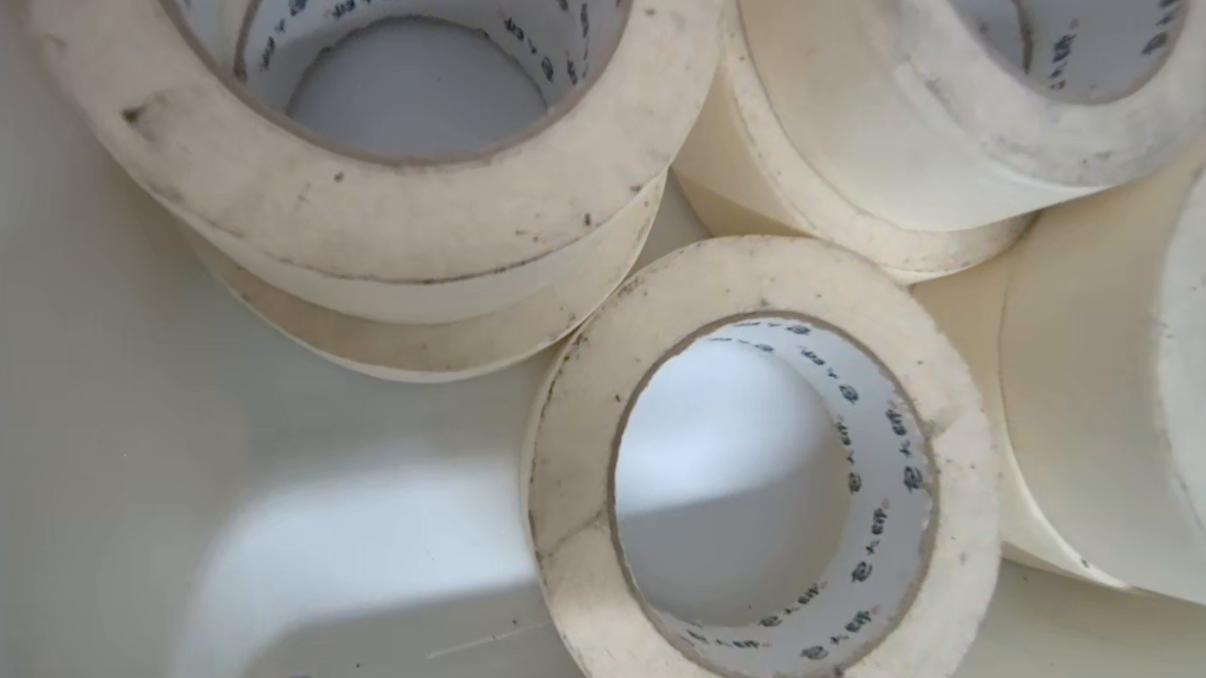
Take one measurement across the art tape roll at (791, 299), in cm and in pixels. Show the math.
Actual size ≈ 11.5 cm
Opposite edges: (543, 587), (981, 405)
Size in the image = √((981 - 543)² + (587 - 405)²) = 474 px
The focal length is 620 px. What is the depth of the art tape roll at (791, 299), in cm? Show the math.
Distance = focal length · actual size / size in the image = 620 · 11.5 / 474 = 15.0 cm
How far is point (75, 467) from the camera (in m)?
0.10
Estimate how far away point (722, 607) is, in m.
0.18
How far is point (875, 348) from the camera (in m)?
0.15
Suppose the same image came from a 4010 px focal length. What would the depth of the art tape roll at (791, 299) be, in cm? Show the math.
Distance = focal length · actual size / size in the image = 4010 · 11.5 / 474 = 97.3 cm
